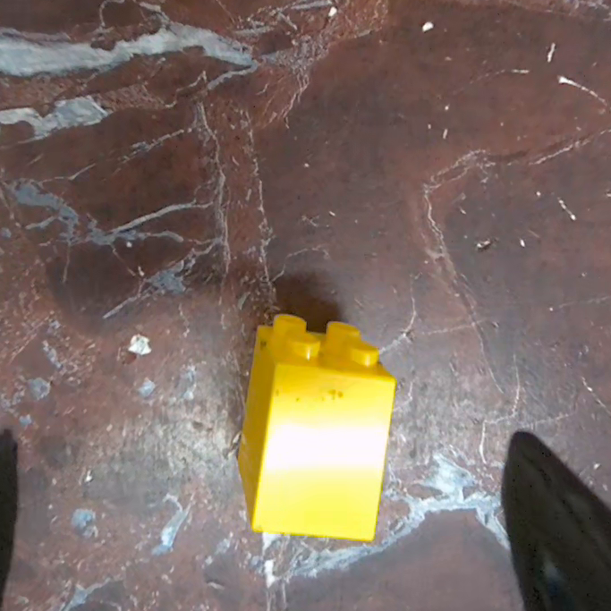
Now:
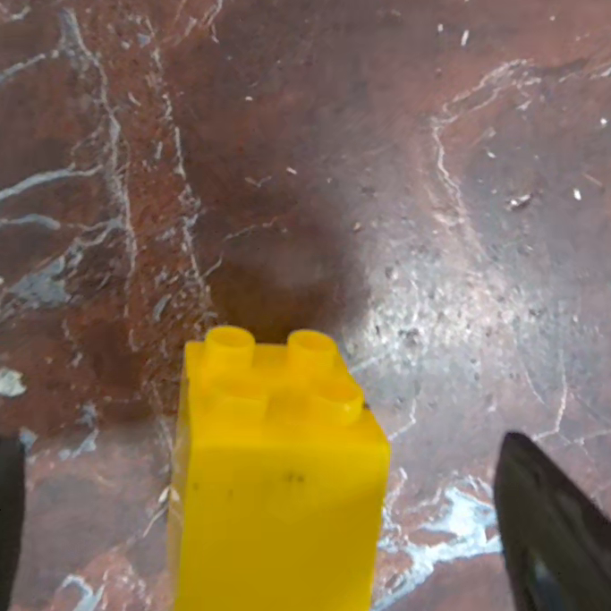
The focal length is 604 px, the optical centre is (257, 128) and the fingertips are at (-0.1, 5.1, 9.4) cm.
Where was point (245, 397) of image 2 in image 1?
[305, 343]
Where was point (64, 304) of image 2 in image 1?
[181, 293]
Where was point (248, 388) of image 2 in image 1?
[307, 340]
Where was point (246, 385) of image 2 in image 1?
[305, 339]
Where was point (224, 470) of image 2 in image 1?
[293, 385]
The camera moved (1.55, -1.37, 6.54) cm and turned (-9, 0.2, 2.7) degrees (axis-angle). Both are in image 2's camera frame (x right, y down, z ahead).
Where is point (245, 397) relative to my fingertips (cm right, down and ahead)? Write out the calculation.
Same point in image 1: (305, 343)
Lens distortion: small
Without the rotation = (305, 343) rotated by (9, -0.2, -2.7) degrees = (308, 239)
Disparity in y = 239 - 397 = -158 px
Pixels from centre = 239 - 128 = 111 px
Depth = (focal length × move down - pixels from centre × move ahead) / disparity = (604 × (-1.37) - 111 × 6.54) / (-158) = (-827.48 - 725.94) / (-158) = -1553.42 / (-158) = 9.8 cm
Right of the camera ≈ -0.2 cm
Down from the camera ≈ 4.1 cm
From the fingertips = (right, down, depth) - fingertips = (-0.2, 4.1, 9.8) - (-0.1, 5.1, 9.4) = (-0.1, -1.0, 0.4) cm
Between the fingers? maybe
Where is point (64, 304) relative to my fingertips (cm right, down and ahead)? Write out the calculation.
Same point in image 1: (181, 293)
Lens distortion: small
Without the rotation = (181, 293) rotated by (9, -0.2, -2.7) degrees = (187, 198)
Disparity in x = 187 - 64 = 123 px
Pixels from centre = 187 - 257 = -70 px
Depth = (focal length × move right - pixels from centre × move ahead) / disparity = (604 × 1.55 - (-70) × 6.54) / 123 = (936.2 - (-457.8)) / 123 = 1394 / 123 = 11.3 cm
Right of the camera ≈ -3.6 cm
Down from the camera ≈ 3.1 cm
From the fingertips = (right, down, depth) - fingertips = (-3.6, 3.1, 11.3) - (-0.1, 5.1, 9.4) = (-3.5, -2.0, 1.9) cm
Between the fingers? no
